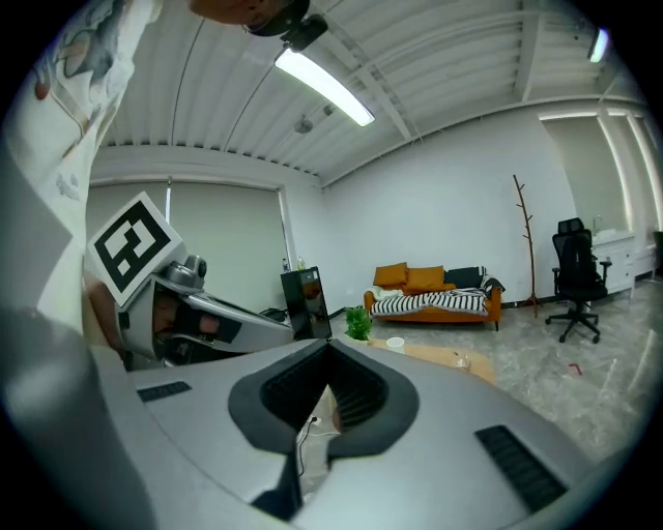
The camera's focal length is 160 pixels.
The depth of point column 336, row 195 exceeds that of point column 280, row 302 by 2 ft.
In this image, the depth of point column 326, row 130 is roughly 6 ft.
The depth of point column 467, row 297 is 5 ft.
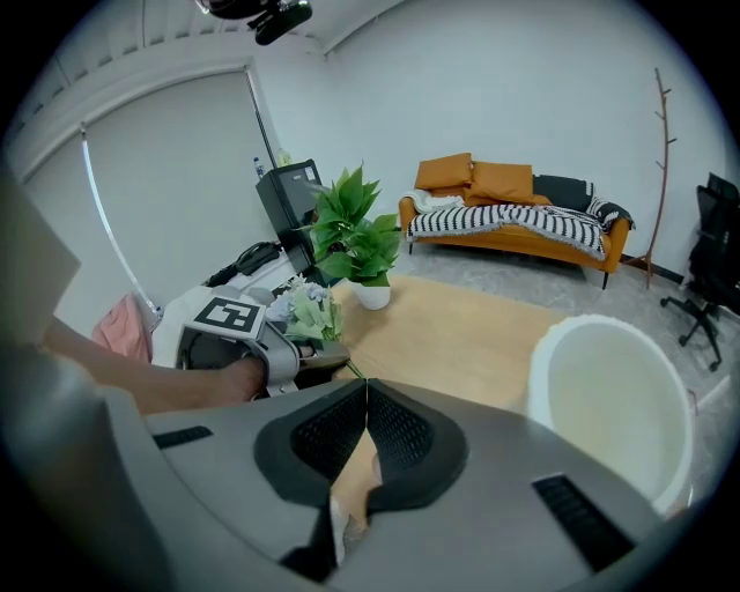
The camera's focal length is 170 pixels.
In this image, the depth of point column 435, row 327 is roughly 1 ft.
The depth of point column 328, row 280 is 5 ft.
